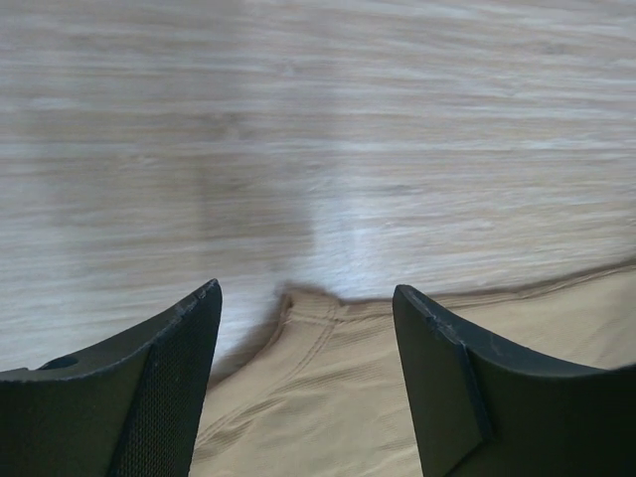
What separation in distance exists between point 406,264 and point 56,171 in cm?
16.7

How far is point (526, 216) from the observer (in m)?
0.227

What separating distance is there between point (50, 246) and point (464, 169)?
0.198 metres

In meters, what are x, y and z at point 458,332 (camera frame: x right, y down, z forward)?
(0.034, 0.022, 0.094)

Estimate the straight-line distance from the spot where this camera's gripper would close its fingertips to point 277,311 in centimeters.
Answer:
5.1

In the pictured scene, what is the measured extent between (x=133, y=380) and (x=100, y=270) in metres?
0.110

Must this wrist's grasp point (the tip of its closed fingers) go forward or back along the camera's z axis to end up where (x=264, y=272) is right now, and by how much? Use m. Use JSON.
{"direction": "forward", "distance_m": 0.039}

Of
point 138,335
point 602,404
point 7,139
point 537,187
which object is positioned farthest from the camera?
point 537,187

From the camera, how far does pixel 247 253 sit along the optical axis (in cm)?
18.3

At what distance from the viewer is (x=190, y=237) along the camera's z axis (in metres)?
0.174

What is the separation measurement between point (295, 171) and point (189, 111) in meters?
0.052

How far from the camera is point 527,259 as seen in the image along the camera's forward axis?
235 mm

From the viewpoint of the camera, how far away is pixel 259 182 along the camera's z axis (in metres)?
0.177

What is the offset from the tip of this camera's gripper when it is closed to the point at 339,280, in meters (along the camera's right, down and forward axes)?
(0.014, 0.002, 0.051)

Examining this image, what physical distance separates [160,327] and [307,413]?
5.61 inches

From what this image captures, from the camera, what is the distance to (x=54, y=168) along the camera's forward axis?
0.152m

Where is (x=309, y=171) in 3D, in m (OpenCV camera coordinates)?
(-0.004, -0.032, 0.183)

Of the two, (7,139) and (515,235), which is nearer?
(7,139)

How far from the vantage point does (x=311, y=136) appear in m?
0.179

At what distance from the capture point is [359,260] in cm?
20.1

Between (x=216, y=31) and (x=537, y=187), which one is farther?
(x=537, y=187)

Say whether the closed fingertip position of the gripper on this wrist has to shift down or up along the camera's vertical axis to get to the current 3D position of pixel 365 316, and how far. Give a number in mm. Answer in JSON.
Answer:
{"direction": "down", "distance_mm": 23}

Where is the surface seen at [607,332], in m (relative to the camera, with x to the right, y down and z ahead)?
(0.204, 0.065, 0.273)

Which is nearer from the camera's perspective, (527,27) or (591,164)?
(527,27)

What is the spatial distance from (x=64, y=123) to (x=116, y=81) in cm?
2.6

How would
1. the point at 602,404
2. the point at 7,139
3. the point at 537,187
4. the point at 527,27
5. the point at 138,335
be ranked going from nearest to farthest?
1. the point at 602,404
2. the point at 138,335
3. the point at 7,139
4. the point at 527,27
5. the point at 537,187

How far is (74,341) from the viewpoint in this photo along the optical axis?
0.554 feet
